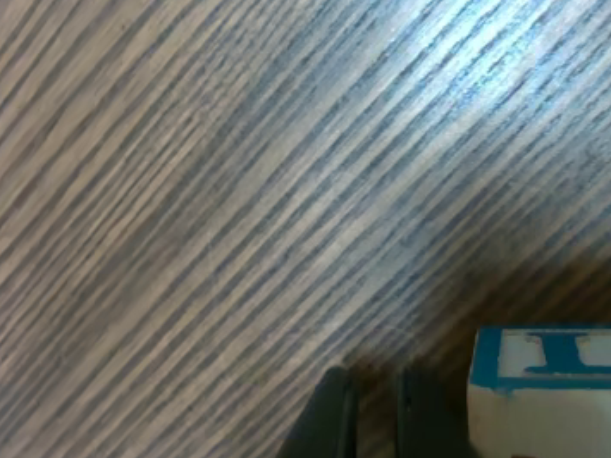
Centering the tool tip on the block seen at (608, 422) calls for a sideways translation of 28 millimeters to the right.
